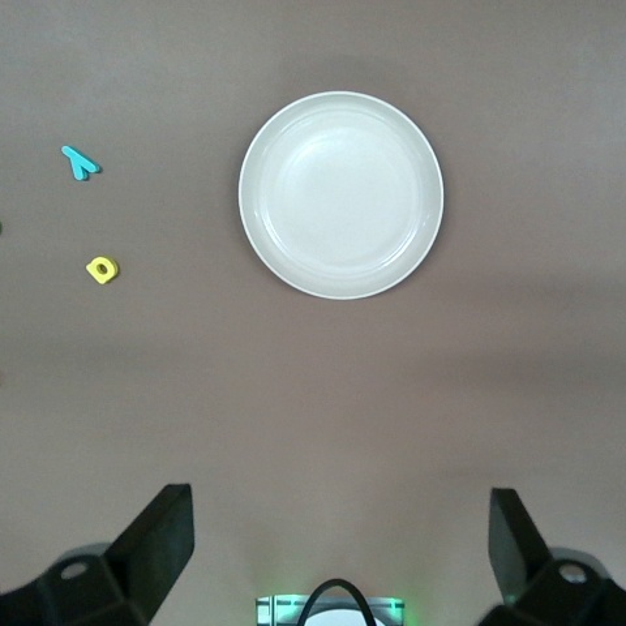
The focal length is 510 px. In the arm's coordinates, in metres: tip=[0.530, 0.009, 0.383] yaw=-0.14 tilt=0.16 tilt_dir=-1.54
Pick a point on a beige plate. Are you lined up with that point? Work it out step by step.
Beige plate: pixel (339, 194)
Spot straight below the gripper: (354, 274)
Error right in the picture ≈ -0.013 m
Error up in the picture ≈ 0.081 m
Picture right, in the arm's axes = (cos(yaw), sin(yaw)) = (cos(-0.14), sin(-0.14)) = (0.990, -0.140)
Picture up, in the arm's axes = (-sin(yaw), cos(yaw)) = (0.140, 0.990)
Move = error right × picture right + error up × picture up = -0.013 × (0.990, -0.140) + 0.081 × (0.140, 0.990) = (-0.002, 0.082) m
New position = tip + move = (0.530, 0.009) + (-0.002, 0.082) = (0.528, 0.091) m
Length of the move = √((-0.002)² + 0.082²) = 0.082 m
Lined up (within 0.02 m)? 0.082 ≥ 0.02, so no
